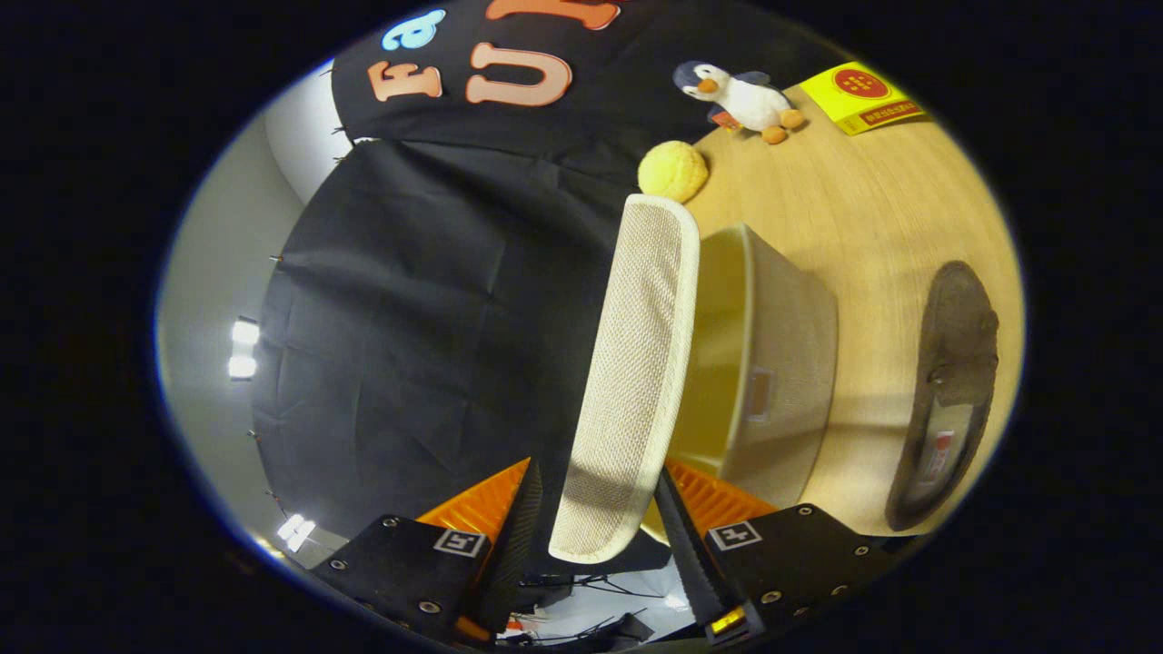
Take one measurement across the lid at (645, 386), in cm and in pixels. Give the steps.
Physical span ≈ 4.3 cm
Edges: (588, 373), (681, 394)
Span in the image = sqrt((681 - 588)^2 + (394 - 373)^2) = 95 px
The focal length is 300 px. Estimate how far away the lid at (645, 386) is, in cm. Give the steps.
Depth = focal length * physical span / span in the image = 300 * 4.3 / 95 = 13.6 cm
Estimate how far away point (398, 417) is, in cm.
76.9
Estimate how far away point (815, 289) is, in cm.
22.3
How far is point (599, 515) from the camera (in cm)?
11.9
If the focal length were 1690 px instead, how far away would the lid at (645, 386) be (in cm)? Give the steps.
Depth = focal length * physical span / span in the image = 1690 * 4.3 / 95 = 76.5 cm
